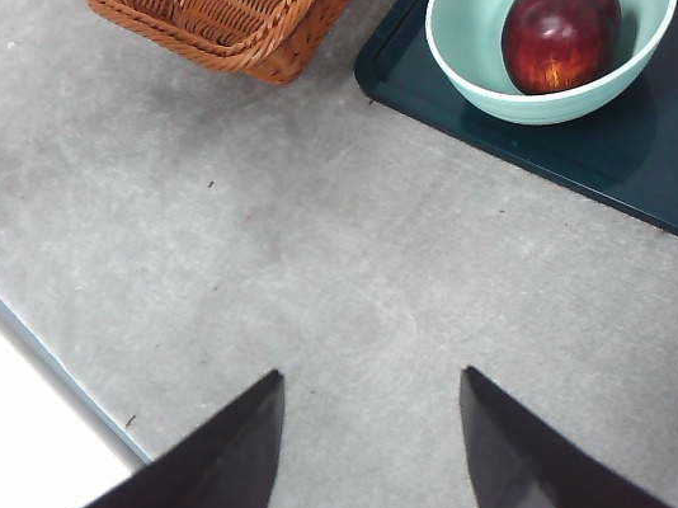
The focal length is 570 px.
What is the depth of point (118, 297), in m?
0.378
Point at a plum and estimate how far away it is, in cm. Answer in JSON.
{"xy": [560, 29], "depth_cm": 28.2}
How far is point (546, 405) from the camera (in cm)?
27.3
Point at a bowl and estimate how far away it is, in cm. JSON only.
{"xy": [462, 53], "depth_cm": 32.5}
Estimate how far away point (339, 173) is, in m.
0.359
